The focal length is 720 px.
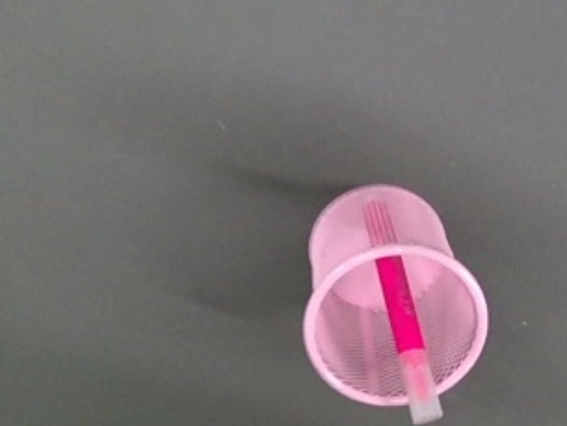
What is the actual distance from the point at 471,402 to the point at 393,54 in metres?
0.235

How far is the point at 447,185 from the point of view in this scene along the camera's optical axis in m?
0.415

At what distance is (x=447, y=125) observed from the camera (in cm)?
40.3

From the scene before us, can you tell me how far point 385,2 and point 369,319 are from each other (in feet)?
0.576

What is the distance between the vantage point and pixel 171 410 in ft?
1.555

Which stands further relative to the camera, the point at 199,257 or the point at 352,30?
the point at 199,257

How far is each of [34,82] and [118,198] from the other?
73 millimetres

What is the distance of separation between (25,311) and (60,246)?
50 mm

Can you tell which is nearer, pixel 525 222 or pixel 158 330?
pixel 525 222

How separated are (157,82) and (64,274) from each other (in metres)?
0.129

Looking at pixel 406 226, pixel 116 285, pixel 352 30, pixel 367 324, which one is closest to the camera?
pixel 406 226

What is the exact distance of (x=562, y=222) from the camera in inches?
16.56

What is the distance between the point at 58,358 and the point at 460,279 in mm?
264

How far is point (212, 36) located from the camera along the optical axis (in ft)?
1.286

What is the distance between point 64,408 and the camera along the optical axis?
1.560ft

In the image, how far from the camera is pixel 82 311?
45.0cm

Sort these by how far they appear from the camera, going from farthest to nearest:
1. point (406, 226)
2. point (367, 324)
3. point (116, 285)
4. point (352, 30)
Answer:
point (116, 285) > point (367, 324) > point (352, 30) > point (406, 226)

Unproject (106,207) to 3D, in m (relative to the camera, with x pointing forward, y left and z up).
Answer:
(0.427, 0.098, 0.002)

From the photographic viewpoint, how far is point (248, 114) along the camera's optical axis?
40.6 centimetres

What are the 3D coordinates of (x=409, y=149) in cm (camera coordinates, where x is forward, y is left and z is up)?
(40.9, -7.2, 3.5)

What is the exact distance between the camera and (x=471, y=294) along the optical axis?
0.336 meters

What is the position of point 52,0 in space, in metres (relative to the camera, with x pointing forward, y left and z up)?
(0.389, 0.113, 0.104)
